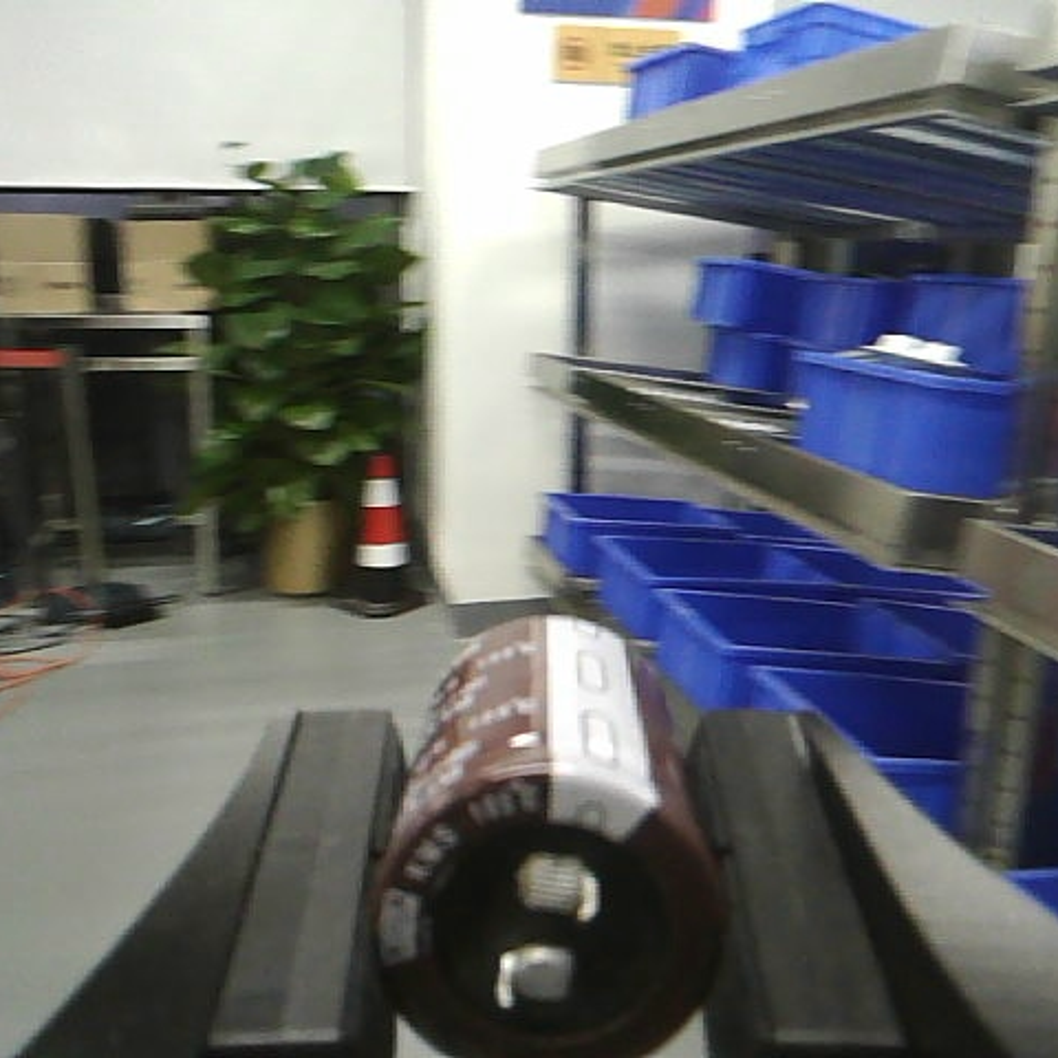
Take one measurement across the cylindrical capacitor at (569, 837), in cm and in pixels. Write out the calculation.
Real span ~ 2.6 cm
Edges: (391, 837), (704, 837)
Span in the image = 704 - 391 = 313 px
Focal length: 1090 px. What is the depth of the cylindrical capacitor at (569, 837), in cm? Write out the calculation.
Depth = focal length * real span / span in the image = 1090 * 2.6 / 313 = 9.1 cm
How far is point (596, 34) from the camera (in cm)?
301.8
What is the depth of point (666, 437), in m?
2.122
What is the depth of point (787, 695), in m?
1.744
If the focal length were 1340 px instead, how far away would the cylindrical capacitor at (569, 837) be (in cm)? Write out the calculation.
Depth = focal length * real span / span in the image = 1340 * 2.6 / 313 = 11.1 cm
